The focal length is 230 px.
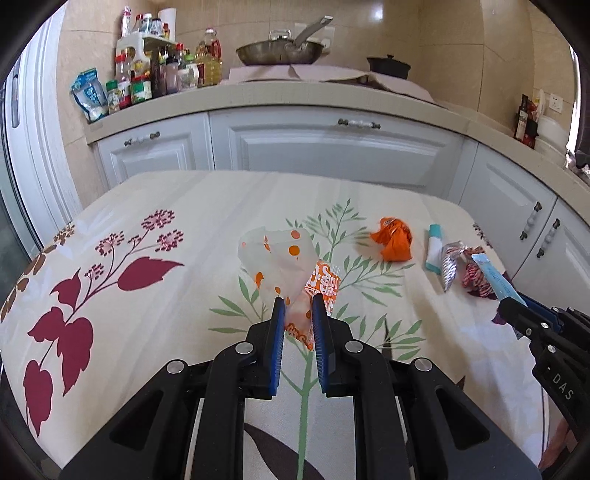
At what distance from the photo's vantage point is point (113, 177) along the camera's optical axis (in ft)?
1.65

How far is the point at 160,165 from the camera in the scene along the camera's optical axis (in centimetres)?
51.7

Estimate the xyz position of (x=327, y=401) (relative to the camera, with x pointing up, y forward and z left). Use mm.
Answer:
(-102, 124, -19)

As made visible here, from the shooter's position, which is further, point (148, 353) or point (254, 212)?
point (254, 212)

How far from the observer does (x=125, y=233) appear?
0.26 meters

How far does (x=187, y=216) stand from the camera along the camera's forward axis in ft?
0.95

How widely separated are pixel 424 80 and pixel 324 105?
2.670 feet

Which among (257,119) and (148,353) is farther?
(257,119)

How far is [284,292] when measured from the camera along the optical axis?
0.13 meters

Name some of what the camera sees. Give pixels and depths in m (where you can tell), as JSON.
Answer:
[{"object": "flowered tablecloth", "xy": [177, 222], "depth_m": 0.277}, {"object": "pan", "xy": [280, 50]}, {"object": "dark pot", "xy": [389, 67], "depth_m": 0.599}]

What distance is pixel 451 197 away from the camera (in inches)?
26.90

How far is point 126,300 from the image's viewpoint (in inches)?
6.83

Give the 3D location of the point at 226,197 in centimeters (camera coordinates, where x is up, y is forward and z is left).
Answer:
(7.7, 33.0, 11.0)

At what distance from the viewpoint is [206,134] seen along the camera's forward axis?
496 millimetres

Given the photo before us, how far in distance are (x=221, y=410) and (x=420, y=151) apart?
0.75m

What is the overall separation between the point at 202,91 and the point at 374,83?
461 mm

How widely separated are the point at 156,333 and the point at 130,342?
29mm
